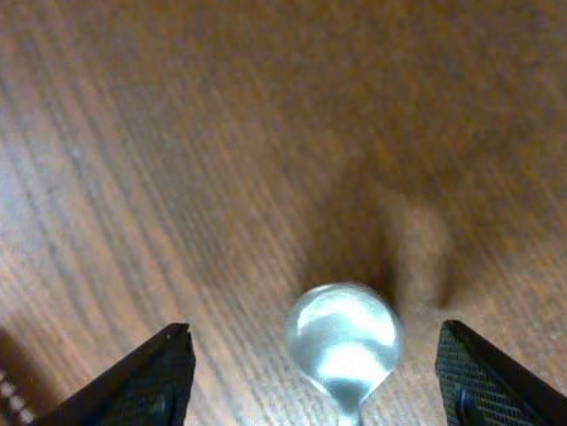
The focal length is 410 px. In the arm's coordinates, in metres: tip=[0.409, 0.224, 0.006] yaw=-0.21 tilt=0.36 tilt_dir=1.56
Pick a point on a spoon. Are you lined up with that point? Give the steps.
Spoon: pixel (344, 329)
Where the gripper would land: (317, 332)
Error right in the picture ≈ 0.007 m
Error up in the picture ≈ 0.000 m
Picture right, in the arm's axes = (cos(yaw), sin(yaw)) = (cos(-0.21), sin(-0.21)) = (0.978, -0.208)
Picture up, in the arm's axes = (-sin(yaw), cos(yaw)) = (0.208, 0.978)
Move = error right · picture right + error up · picture up = 0.007 · (0.978, -0.208) + 0.000 · (0.208, 0.978) = (0.007, -0.001) m
Target = tip + move = (0.409, 0.224) + (0.007, -0.001) = (0.416, 0.223) m
Distance to move = √(0.007² + (-0.001)²) = 0.007 m
Lined up (within 0.02 m)? 0.007 < 0.02, so yes
